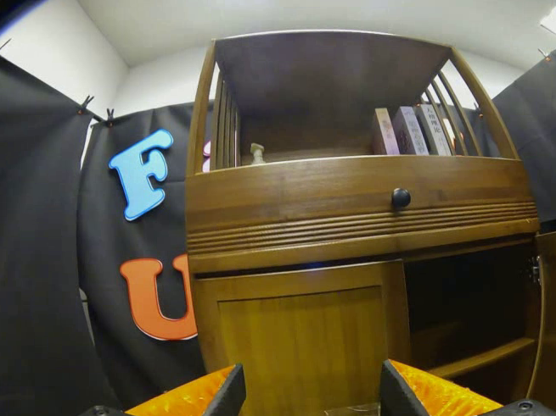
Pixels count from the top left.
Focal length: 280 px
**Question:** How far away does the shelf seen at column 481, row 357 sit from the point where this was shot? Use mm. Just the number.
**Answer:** 278

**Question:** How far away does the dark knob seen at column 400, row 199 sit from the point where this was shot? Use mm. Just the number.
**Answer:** 307

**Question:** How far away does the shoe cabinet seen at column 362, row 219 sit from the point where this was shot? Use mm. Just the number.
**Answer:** 314

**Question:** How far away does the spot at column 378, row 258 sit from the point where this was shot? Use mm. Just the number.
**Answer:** 303

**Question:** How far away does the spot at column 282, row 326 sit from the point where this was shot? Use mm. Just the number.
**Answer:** 285

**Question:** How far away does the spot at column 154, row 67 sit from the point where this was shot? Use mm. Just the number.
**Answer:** 1509

